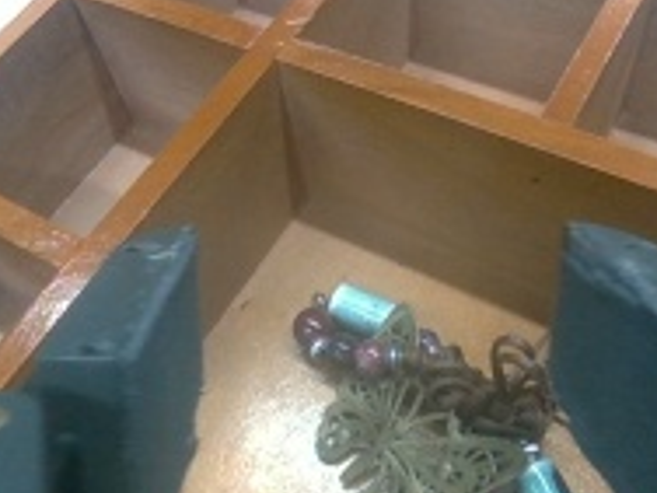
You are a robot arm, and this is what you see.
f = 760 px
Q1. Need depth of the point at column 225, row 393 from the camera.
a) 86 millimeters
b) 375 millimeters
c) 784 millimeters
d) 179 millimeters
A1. d

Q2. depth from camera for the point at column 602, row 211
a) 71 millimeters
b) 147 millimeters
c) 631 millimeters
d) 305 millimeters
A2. b

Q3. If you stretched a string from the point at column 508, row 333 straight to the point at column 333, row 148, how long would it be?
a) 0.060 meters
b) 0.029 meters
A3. a

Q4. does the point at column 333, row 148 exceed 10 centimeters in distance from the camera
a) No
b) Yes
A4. b

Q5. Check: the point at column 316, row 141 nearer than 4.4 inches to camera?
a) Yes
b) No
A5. b

